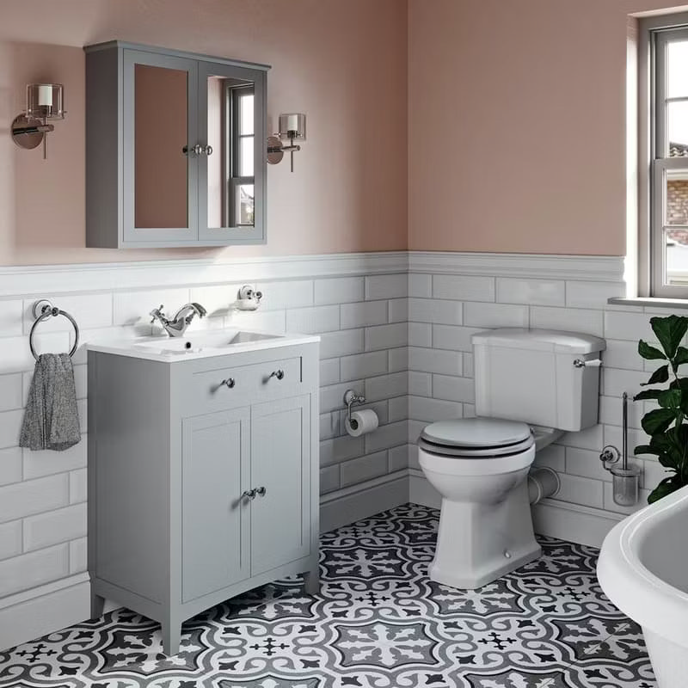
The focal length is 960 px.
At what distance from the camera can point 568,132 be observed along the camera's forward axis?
4.09 metres

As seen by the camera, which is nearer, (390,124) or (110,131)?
(110,131)

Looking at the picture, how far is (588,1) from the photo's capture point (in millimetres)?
3984

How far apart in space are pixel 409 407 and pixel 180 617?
192 centimetres

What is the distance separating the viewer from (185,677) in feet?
9.61

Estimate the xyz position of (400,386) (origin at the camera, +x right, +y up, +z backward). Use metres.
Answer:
(0.27, -0.21, -4.67)

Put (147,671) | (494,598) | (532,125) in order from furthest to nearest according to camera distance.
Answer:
(532,125) → (494,598) → (147,671)

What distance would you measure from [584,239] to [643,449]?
3.17 feet

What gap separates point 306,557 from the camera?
3.56 m

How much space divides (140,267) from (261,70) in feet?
2.94

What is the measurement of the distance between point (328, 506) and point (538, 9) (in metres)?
2.35

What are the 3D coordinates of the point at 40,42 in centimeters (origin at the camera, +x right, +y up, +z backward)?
(-98, 97, -310)

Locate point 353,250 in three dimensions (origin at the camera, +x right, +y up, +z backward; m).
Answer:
(0.04, 0.42, -4.36)

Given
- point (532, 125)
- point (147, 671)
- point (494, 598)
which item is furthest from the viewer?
point (532, 125)

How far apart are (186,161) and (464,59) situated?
5.39 ft

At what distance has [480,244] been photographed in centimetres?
441

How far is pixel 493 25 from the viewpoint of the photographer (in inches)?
169

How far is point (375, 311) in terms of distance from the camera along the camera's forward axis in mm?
4492

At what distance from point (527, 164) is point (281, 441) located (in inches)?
68.7

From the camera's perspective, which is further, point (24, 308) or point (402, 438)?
point (402, 438)

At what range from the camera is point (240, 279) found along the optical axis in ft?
12.5

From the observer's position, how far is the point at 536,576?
149 inches
